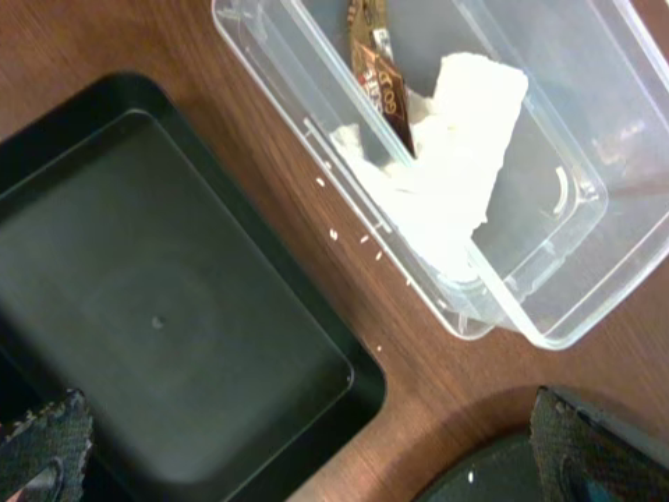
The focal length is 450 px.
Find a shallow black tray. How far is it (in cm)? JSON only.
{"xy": [85, 269], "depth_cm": 29.8}
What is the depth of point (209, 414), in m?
0.312
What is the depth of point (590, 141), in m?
0.365
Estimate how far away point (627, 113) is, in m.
0.323
